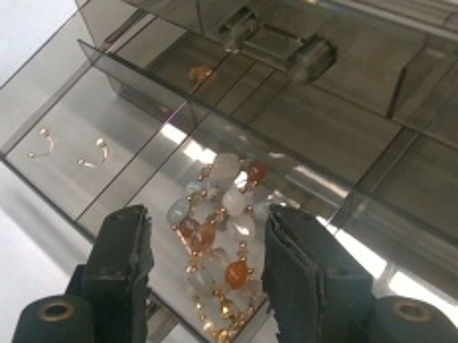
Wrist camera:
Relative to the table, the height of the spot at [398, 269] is 0 cm.
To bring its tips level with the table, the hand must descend 8 cm.
